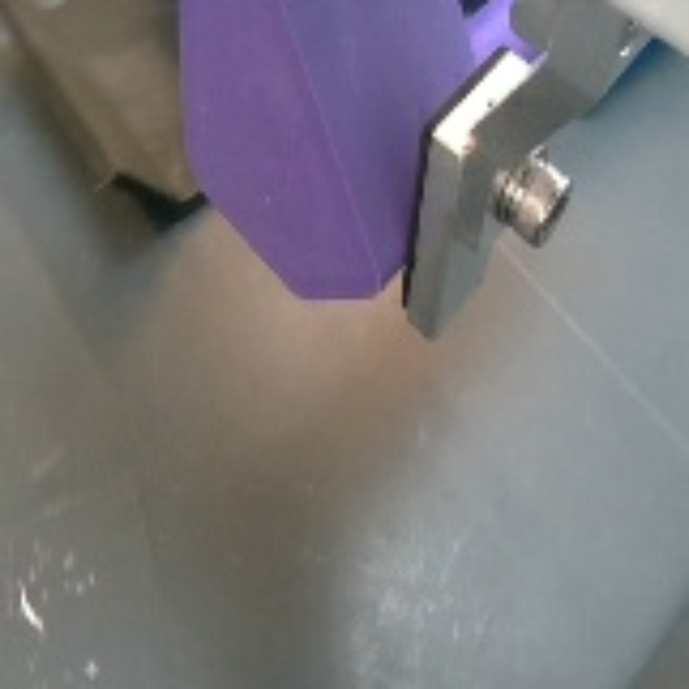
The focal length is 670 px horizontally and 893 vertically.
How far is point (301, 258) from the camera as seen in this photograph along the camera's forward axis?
5.64 inches

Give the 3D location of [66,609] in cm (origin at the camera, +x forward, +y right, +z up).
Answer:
(20.7, -8.8, -6.3)

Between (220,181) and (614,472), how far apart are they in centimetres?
17.3

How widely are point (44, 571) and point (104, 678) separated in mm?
34

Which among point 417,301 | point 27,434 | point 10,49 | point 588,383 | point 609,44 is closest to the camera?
point 609,44

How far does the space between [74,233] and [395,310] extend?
134 mm

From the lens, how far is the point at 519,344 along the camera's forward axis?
26.9 cm

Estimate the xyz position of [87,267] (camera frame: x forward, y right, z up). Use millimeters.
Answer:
(262, -103, 23)

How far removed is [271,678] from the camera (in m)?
0.207

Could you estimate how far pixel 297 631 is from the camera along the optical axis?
213 mm

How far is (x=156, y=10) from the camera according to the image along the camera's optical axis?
0.320 meters

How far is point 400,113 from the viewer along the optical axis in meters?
0.130

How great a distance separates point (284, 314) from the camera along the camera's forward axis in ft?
0.863

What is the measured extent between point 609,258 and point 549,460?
0.084 meters

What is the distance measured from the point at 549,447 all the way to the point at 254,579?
0.372ft

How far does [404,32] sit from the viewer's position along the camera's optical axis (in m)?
0.129

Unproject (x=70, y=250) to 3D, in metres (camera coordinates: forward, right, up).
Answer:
(0.265, -0.112, 0.029)

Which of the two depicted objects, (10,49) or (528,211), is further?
(10,49)

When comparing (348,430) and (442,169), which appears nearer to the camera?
(442,169)

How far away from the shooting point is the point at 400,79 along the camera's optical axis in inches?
5.09

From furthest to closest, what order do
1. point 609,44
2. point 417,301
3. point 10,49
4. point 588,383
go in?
point 10,49 → point 588,383 → point 417,301 → point 609,44

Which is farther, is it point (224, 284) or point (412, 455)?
point (224, 284)

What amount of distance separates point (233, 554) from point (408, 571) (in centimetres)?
5.8
